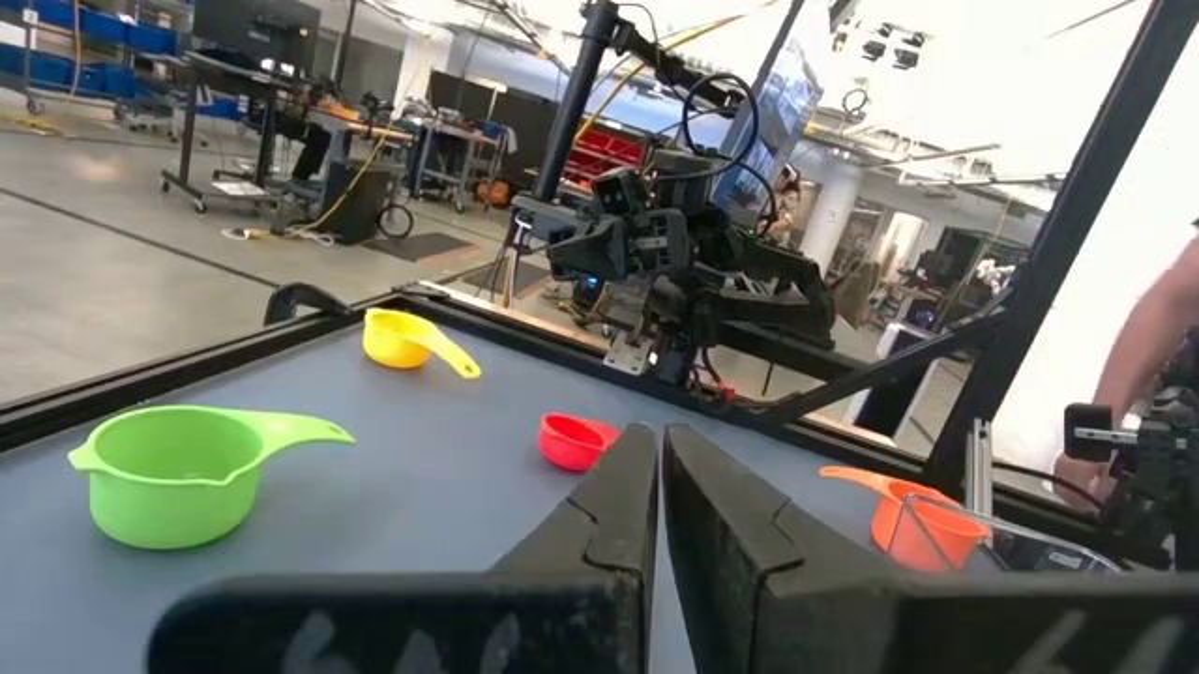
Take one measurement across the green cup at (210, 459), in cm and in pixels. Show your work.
Actual size ≈ 7.6 cm
Opposite edges: (210, 409), (210, 540)
Size in pixels = 540 − 409 = 131 px
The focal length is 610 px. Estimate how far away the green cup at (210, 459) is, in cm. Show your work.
Depth = focal length × actual size ÷ size in pixels = 610 × 7.6 ÷ 131 = 35.4 cm
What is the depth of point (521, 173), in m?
5.429
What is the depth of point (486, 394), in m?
0.622
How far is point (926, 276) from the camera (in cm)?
437.2
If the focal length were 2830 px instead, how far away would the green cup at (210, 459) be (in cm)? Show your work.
Depth = focal length × actual size ÷ size in pixels = 2830 × 7.6 ÷ 131 = 164.2 cm
